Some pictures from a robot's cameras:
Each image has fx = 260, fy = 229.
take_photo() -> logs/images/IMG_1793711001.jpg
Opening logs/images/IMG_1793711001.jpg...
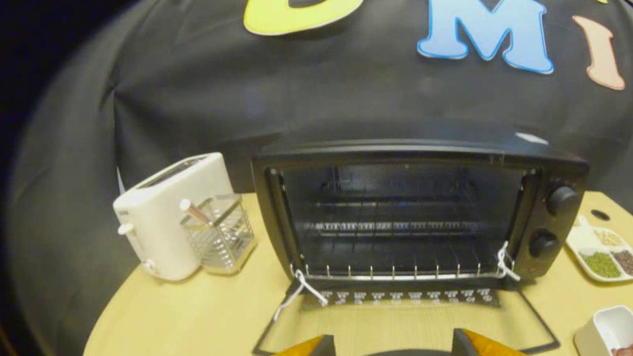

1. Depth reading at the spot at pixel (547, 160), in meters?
0.162 m
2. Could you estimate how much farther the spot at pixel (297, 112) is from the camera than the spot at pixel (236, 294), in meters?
0.241 m
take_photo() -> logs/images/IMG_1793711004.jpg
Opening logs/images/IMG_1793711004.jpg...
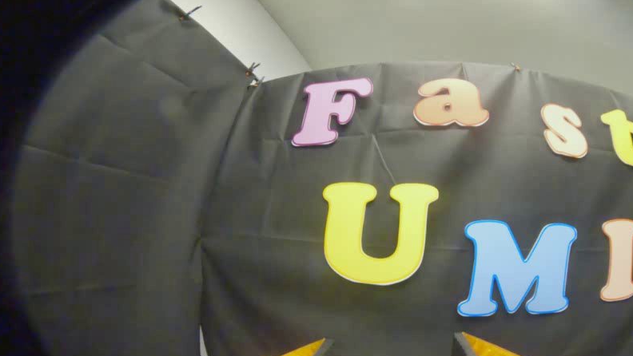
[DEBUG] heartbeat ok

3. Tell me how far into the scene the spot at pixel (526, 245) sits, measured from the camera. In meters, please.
0.504 m
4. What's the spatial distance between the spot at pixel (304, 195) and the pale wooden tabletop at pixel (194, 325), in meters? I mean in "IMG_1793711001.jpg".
0.261 m
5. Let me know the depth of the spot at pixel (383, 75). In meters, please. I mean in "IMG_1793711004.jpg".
0.926 m
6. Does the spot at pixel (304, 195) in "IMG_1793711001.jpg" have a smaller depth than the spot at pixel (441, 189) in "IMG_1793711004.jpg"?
yes
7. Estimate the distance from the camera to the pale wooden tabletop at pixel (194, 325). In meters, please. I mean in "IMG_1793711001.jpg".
0.276 m
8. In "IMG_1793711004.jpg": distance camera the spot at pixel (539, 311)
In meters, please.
0.403 m
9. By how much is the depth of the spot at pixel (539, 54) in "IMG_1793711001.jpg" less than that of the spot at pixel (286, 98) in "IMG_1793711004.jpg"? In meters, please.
0.708 m
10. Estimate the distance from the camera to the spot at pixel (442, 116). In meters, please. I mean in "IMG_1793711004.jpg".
0.752 m
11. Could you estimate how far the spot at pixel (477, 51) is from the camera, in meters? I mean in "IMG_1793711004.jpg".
1.638 m
